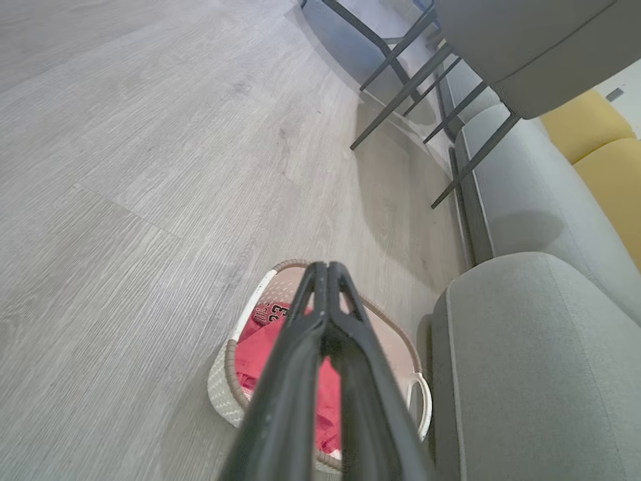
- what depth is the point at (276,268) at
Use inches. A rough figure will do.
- I'd estimate 19 inches.
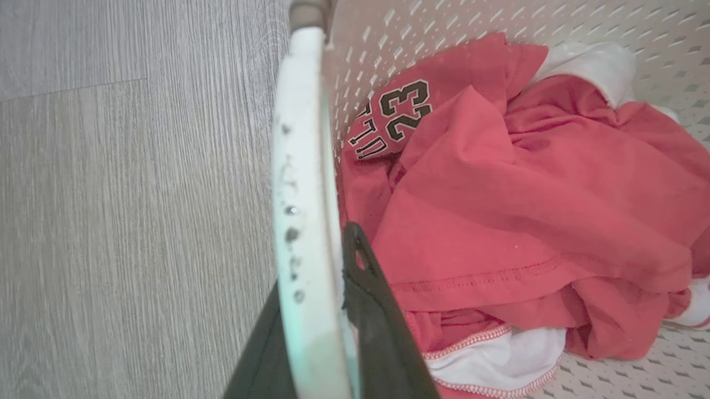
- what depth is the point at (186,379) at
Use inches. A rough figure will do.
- I'd estimate 9 inches.
